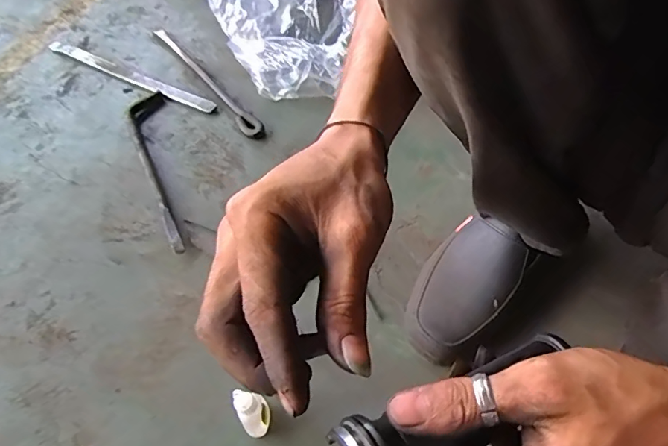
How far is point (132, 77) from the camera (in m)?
0.672
